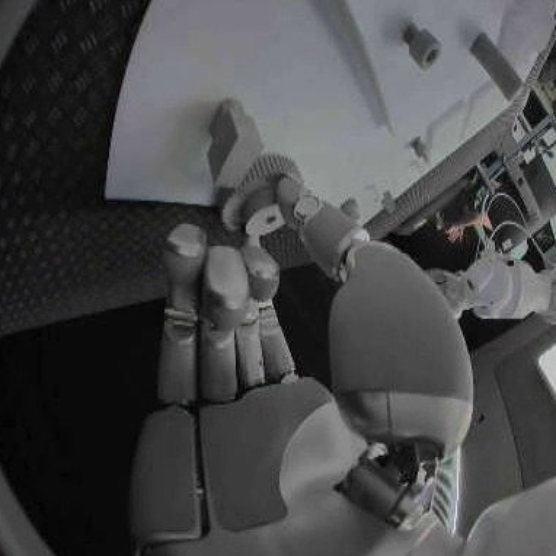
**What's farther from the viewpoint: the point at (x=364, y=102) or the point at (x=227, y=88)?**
The point at (x=364, y=102) is further.

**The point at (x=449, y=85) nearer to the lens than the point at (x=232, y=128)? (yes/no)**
No.

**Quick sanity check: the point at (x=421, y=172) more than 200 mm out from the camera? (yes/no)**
Yes.

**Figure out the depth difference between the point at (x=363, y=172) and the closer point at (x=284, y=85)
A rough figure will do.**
It's 104 mm farther away.

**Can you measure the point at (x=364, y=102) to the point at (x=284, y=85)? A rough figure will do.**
approx 60 mm

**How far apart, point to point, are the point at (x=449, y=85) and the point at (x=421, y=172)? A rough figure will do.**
My estimate is 197 mm.

